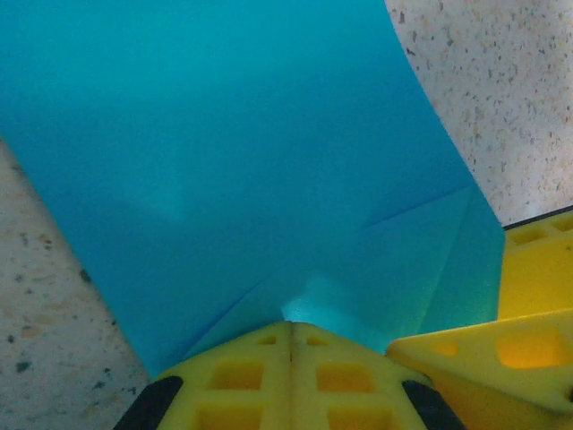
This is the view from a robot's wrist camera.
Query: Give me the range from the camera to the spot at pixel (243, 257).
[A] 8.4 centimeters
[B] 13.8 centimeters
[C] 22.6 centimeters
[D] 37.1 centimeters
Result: [A] 8.4 centimeters
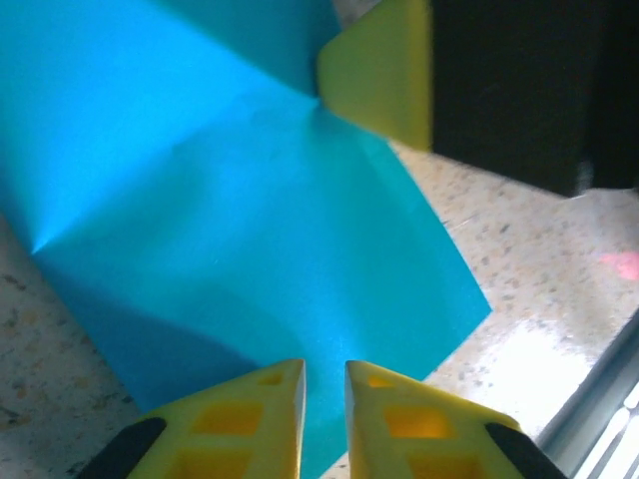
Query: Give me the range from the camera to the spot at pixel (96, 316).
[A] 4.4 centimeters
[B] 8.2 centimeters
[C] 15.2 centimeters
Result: [B] 8.2 centimeters
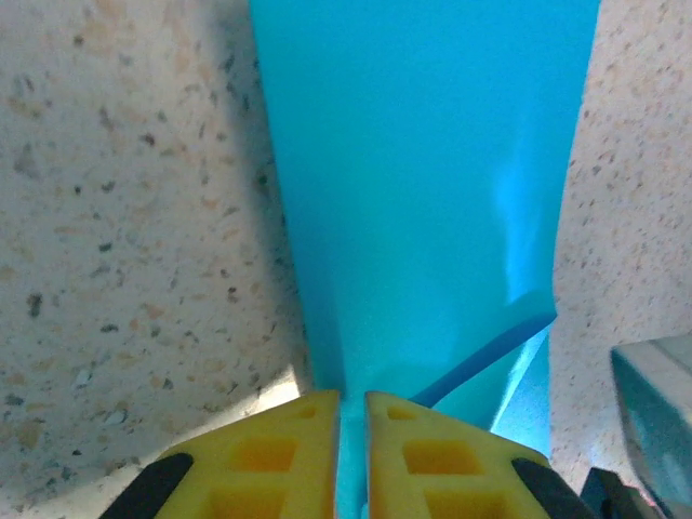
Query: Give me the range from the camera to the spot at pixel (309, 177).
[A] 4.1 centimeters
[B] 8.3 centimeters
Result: [B] 8.3 centimeters
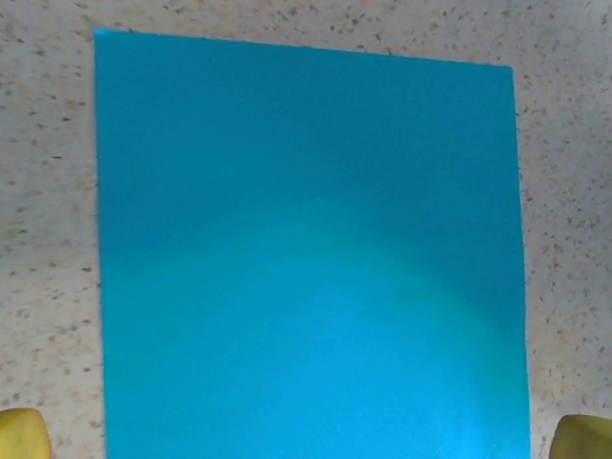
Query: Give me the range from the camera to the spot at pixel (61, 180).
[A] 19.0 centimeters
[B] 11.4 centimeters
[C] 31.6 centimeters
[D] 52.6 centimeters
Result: [A] 19.0 centimeters
